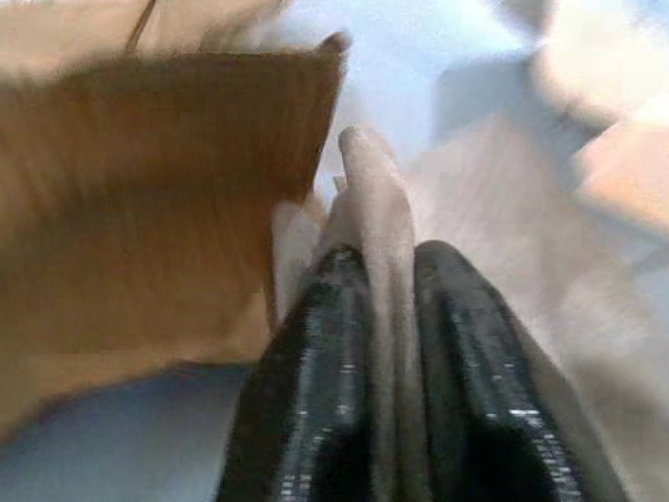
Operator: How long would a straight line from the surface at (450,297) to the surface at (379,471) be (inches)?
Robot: Looks like 0.9 inches.
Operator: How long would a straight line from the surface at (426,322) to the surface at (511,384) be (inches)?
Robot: Looks like 0.5 inches.
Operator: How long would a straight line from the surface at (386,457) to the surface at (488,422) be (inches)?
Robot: Looks like 0.6 inches.
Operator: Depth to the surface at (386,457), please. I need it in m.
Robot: The surface at (386,457) sits about 0.063 metres away.
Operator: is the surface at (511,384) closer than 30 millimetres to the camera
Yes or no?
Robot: No.
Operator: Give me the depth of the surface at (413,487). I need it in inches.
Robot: 2.5 inches, roughly.
